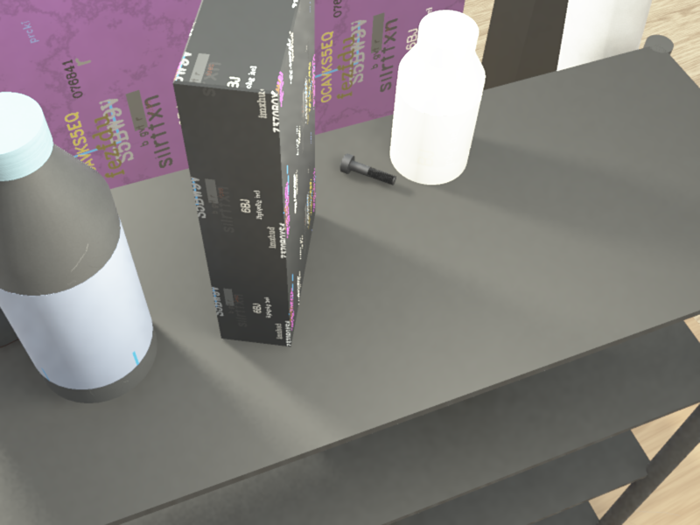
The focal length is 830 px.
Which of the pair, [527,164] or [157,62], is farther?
[157,62]

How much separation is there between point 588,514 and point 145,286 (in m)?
0.616

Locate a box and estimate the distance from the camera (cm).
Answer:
[252,157], 30.5 cm

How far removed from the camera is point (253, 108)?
285mm

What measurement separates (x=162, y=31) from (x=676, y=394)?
745mm

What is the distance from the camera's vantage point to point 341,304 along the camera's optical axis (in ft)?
1.426

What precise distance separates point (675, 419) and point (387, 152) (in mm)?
616

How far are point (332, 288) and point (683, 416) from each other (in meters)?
0.659

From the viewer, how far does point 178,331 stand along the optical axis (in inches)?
16.62

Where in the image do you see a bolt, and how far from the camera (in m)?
(365,170), 0.478 m

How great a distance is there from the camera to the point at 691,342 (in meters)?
0.617

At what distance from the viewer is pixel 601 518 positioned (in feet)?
2.779

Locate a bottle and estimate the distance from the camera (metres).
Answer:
(437, 100), 0.431 metres

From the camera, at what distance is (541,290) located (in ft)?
1.455

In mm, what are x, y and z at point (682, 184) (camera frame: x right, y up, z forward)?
(197, 46, 490)

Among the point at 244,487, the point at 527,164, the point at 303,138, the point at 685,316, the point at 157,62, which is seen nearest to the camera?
the point at 303,138

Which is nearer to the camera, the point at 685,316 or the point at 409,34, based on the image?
the point at 685,316

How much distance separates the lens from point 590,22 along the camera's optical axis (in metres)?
0.619

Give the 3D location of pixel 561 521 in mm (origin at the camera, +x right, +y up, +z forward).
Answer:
(220, -271, 865)

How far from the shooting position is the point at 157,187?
47.6cm
